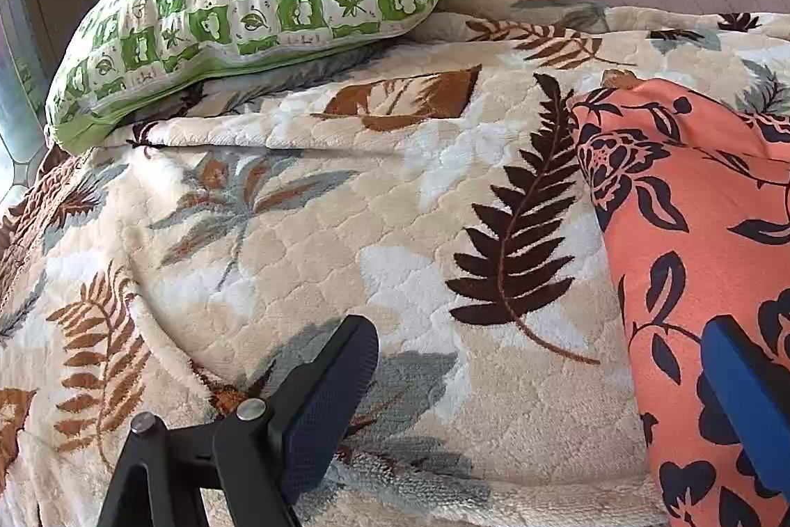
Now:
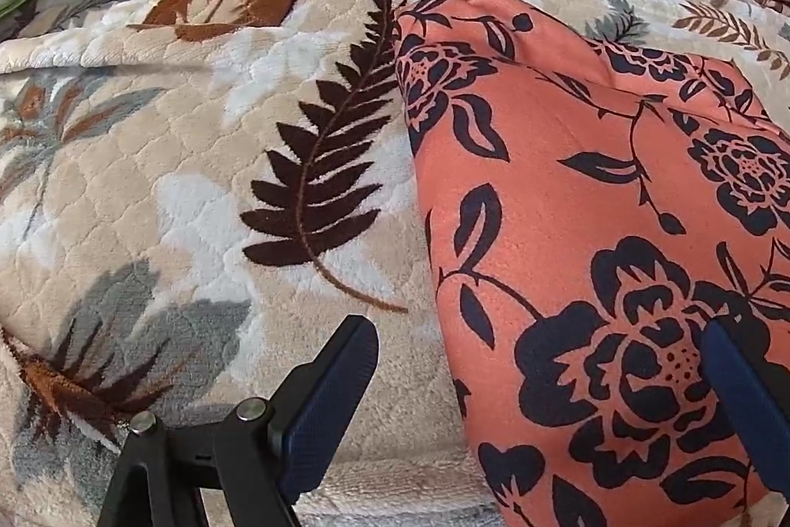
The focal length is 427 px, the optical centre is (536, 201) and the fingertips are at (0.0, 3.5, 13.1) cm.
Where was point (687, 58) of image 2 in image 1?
out of view
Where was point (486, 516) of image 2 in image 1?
out of view
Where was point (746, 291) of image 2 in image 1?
out of view
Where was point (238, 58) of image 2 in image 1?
[427, 146]
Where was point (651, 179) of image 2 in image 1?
out of view
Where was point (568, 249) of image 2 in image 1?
[739, 300]
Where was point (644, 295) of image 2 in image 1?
out of view
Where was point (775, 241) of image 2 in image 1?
out of view
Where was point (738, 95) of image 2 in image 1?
out of view
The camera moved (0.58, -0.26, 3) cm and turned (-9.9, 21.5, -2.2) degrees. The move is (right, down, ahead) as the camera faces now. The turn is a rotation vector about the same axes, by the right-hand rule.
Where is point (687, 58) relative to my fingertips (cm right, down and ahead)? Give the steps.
In image 1: out of view, so can't triangulate
Estimated depth ≈ 25.9 cm
Right of the camera ≈ 10.0 cm
Down from the camera ≈ -9.5 cm
Offset = (right, down, depth) - fingertips = (10.0, -9.5, 25.9) - (0.0, 3.5, 13.1) = (10.0, -13.0, 12.8) cm
Between the fingers? no
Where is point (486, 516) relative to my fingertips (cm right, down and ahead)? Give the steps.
In image 1: out of view, so can't triangulate
Estimated depth ≈ 11.1 cm
Right of the camera ≈ -1.6 cm
Down from the camera ≈ 10.3 cm
Offset = (right, down, depth) - fingertips = (-1.6, 10.3, 11.1) - (0.0, 3.5, 13.1) = (-1.6, 6.8, -2.0) cm
Between the fingers? no
